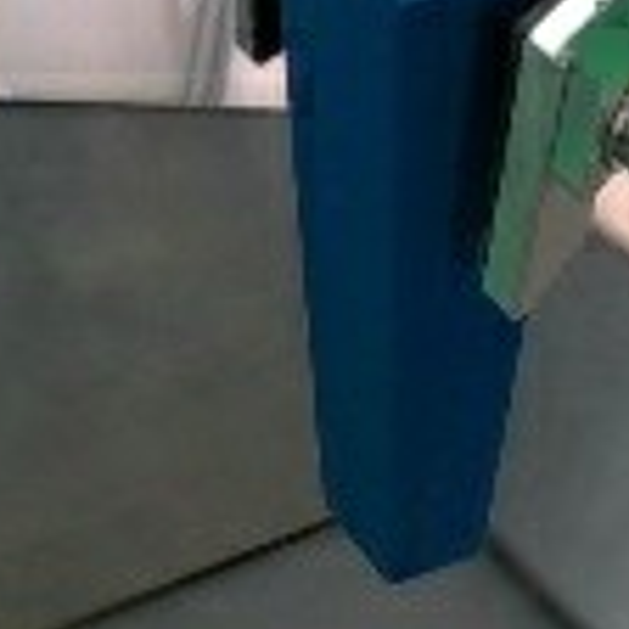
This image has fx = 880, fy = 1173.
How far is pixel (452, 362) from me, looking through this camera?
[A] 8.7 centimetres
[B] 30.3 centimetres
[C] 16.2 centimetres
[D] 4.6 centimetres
[C]
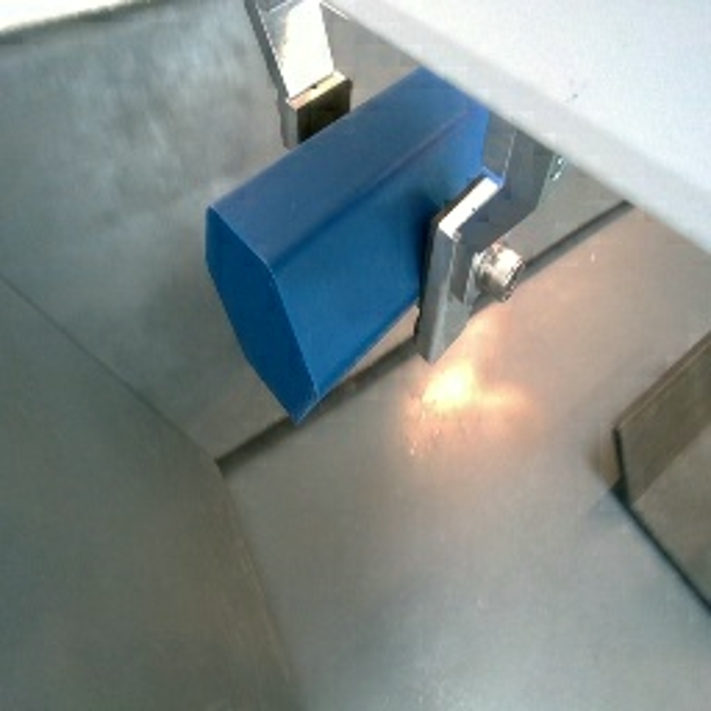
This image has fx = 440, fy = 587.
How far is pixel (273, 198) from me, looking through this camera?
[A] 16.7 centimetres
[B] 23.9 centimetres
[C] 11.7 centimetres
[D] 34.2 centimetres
[C]
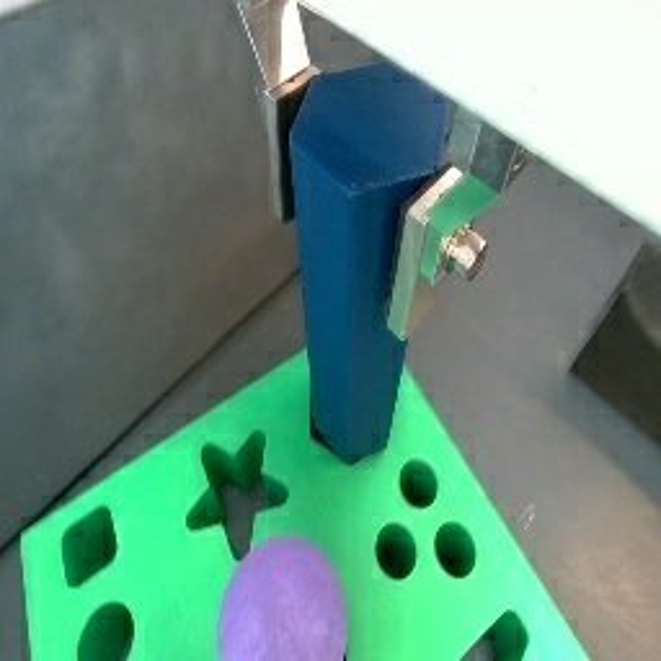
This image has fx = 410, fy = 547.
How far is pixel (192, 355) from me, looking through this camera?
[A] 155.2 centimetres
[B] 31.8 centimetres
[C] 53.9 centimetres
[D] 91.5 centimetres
[B]
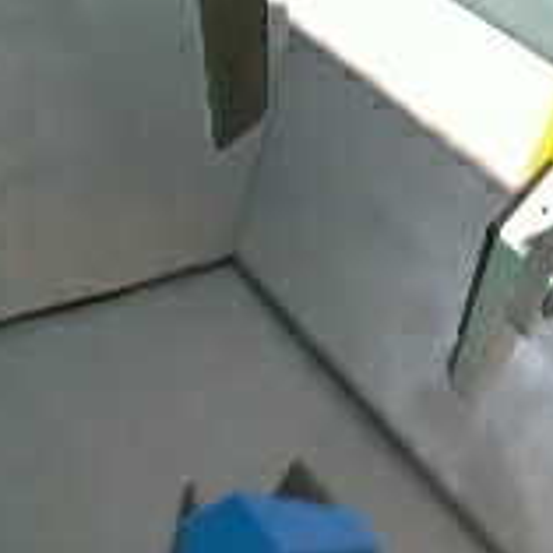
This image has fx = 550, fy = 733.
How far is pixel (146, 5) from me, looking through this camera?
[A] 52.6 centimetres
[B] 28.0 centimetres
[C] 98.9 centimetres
[A]
